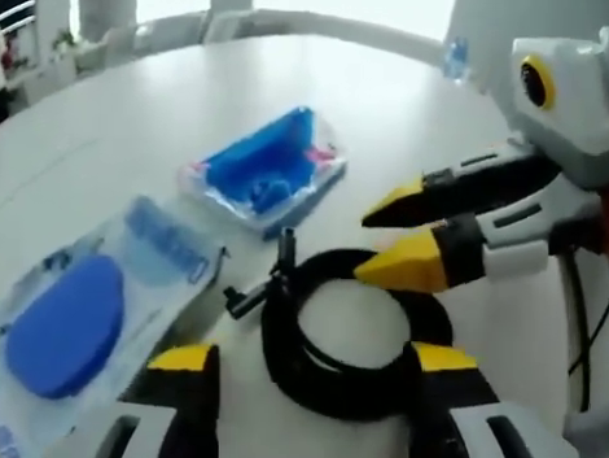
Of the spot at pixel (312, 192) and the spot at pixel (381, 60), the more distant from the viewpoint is the spot at pixel (381, 60).
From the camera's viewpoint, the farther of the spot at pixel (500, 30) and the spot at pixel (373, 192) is the spot at pixel (500, 30).
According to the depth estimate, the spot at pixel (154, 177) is 0.224 m from the camera.
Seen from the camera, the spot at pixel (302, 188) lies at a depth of 0.212 m.
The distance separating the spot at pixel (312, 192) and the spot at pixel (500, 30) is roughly 2.099 m.
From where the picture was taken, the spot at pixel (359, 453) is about 0.095 m away.
